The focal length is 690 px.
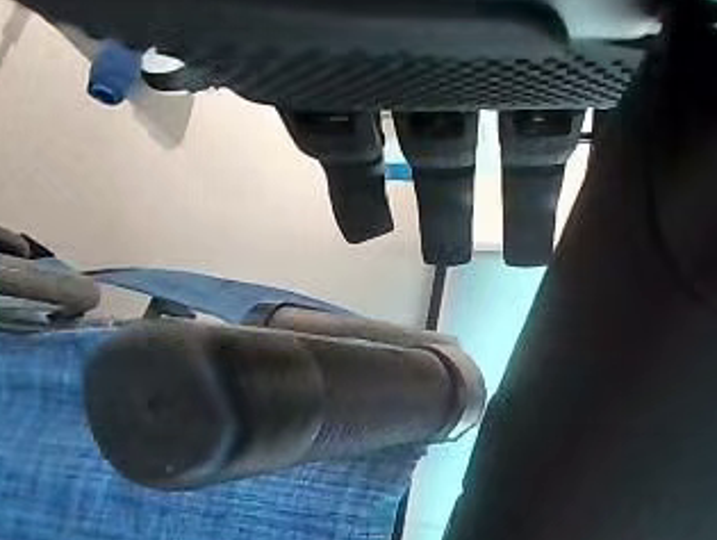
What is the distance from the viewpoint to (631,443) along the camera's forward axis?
1.98 inches

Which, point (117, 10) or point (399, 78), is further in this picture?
point (399, 78)

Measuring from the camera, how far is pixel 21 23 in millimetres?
979

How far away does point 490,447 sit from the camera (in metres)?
0.064

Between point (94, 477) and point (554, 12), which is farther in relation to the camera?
point (94, 477)

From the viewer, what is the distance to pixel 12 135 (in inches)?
37.78

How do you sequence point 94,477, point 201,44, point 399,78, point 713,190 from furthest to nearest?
point 94,477
point 399,78
point 201,44
point 713,190

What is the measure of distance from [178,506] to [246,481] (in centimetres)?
2.7

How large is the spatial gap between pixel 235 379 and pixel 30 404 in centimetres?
21.9

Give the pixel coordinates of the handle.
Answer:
[274, 402]

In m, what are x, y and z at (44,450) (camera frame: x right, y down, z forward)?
(-0.119, 0.072, 0.298)

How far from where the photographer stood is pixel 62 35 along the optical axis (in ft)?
3.395

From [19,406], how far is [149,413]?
217mm

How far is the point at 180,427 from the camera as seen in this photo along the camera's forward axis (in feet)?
0.386

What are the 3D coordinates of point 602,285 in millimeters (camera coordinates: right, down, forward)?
(19, 1, 51)

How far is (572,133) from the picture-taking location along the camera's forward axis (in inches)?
4.95

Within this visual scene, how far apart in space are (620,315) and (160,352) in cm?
8.8

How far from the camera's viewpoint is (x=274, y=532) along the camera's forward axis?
0.246 meters
